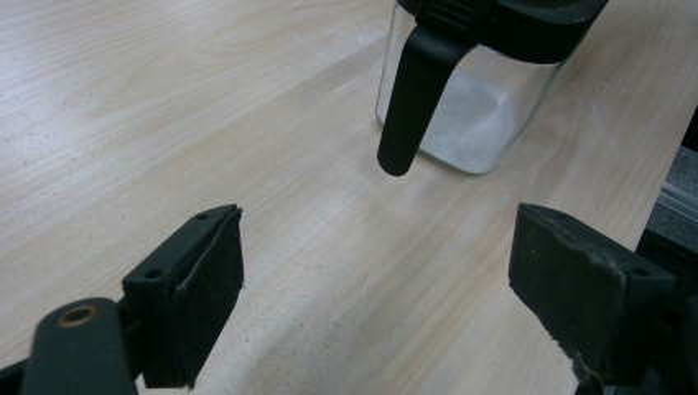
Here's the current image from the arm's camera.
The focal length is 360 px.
**Estimate depth: the spot at (544,280). I need it in cm. Return JSON.**
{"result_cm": 8.1}

**Estimate depth: the spot at (570,106). I need it in cm. Return JSON.**
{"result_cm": 22.8}

**Estimate depth: the spot at (593,252). I need it in cm. Return JSON.**
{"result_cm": 6.9}

**Estimate depth: the spot at (539,40). I need it in cm. Return JSON.**
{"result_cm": 12.2}

**Estimate depth: the spot at (163,310). I need it in cm. Return JSON.**
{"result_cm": 6.1}

**Estimate depth: the spot at (595,144). I need it in cm. Return JSON.**
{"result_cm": 20.8}

**Find the depth of the spot at (382,381). I need it in cm. Return JSON.**
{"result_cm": 12.4}

